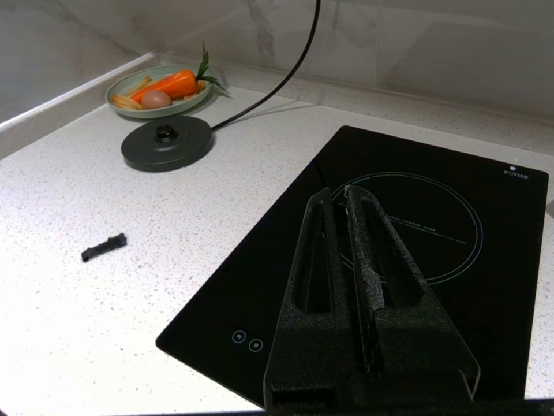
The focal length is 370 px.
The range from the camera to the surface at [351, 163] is 51.6 centimetres.
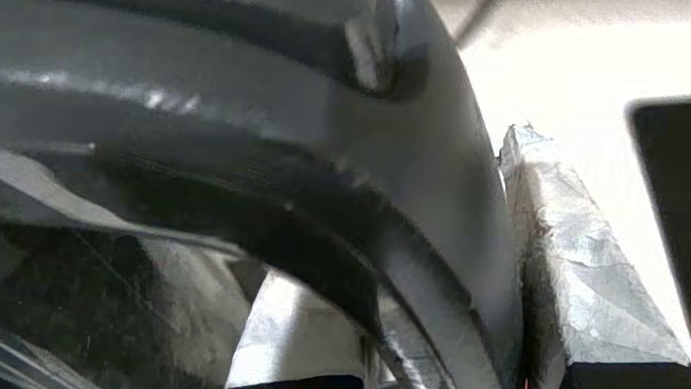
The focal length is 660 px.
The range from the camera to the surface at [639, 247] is 36.1 centimetres.
